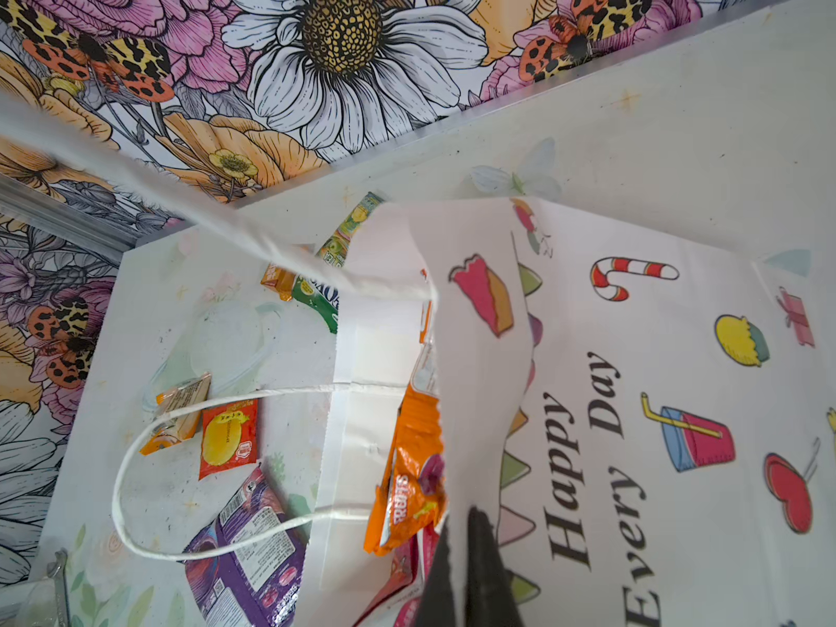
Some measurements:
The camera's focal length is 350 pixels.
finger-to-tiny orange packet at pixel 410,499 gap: 5.4 cm
